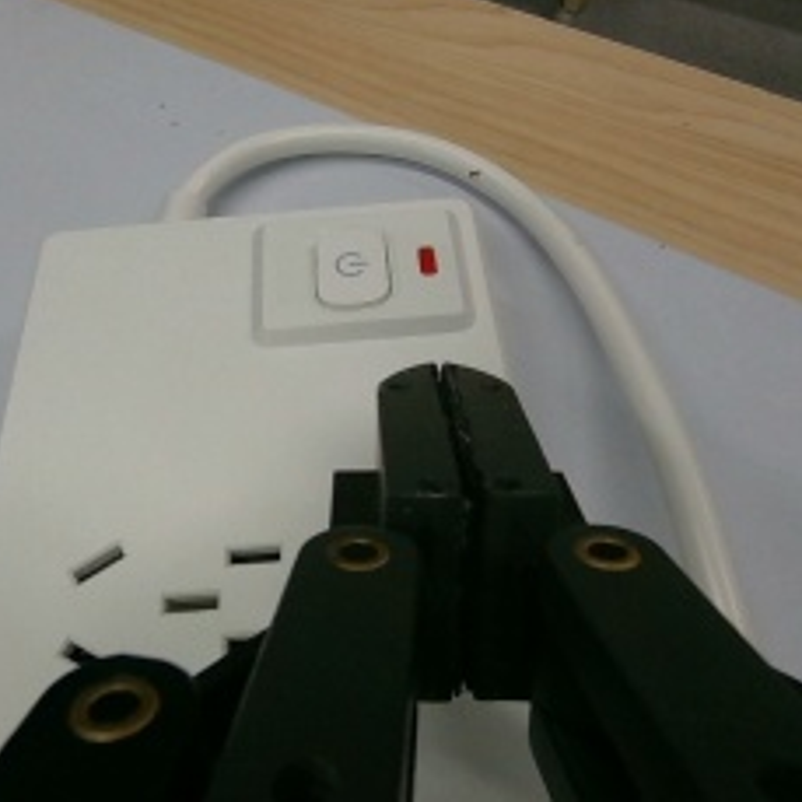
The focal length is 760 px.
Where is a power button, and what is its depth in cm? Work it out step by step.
Location: (351, 257)
Edge pixels: (316, 267), (386, 267)
Size in the image = 386 - 316 = 70 px
Physical size ~ 1.3 cm
Depth = focal length * physical size / size in the image = 760 * 1.3 / 70 = 14.1 cm
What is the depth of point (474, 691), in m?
0.078
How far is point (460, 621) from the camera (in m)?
0.078
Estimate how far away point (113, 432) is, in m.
0.123
